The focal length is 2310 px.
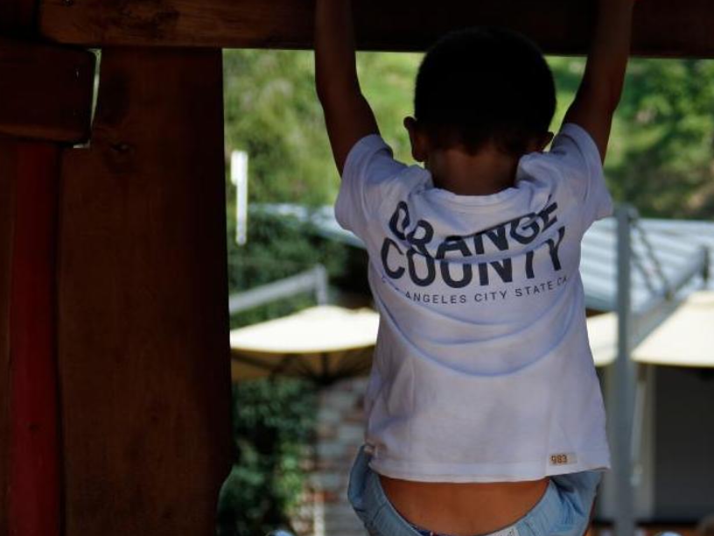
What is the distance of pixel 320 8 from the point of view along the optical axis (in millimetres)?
4897

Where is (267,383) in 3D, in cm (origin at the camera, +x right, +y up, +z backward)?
(-89, -114, -2297)

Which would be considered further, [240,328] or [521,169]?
[240,328]

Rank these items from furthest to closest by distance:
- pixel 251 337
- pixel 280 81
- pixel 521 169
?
1. pixel 280 81
2. pixel 251 337
3. pixel 521 169

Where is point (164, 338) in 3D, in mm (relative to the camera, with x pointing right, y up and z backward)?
(-424, -156, -5146)

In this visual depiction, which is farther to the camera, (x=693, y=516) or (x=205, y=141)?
(x=693, y=516)

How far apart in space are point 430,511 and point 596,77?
0.95m

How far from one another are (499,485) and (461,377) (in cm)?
23

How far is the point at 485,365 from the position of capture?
15.0ft

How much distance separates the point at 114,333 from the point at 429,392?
2.87ft

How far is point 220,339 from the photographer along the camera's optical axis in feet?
17.0

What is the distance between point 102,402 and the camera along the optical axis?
5.12 meters

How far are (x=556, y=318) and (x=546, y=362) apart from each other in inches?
3.7

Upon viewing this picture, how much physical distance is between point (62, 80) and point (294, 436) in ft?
58.8

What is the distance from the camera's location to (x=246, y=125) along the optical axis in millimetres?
22814

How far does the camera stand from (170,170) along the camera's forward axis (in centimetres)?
518

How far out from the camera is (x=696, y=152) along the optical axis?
104 feet

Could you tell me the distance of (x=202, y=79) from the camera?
5.17 meters

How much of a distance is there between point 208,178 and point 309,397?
18372mm

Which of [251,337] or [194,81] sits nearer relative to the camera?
[194,81]

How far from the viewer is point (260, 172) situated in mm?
23800

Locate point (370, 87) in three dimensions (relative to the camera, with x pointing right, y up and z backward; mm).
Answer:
(169, 2209, -28407)

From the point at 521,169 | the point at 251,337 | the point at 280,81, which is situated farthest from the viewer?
the point at 280,81
